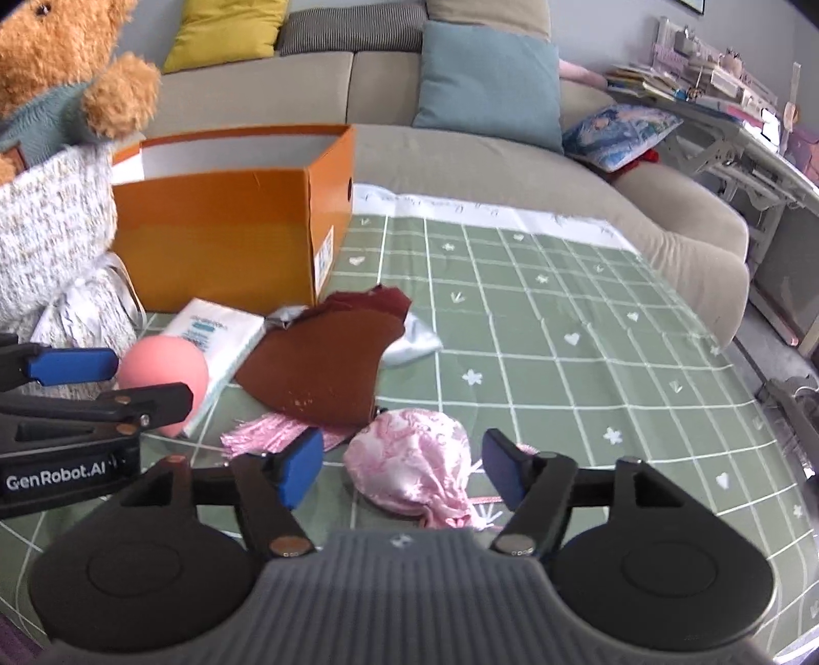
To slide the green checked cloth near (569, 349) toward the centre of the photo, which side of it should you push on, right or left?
right
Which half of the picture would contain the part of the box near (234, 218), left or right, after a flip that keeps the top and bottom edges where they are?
right
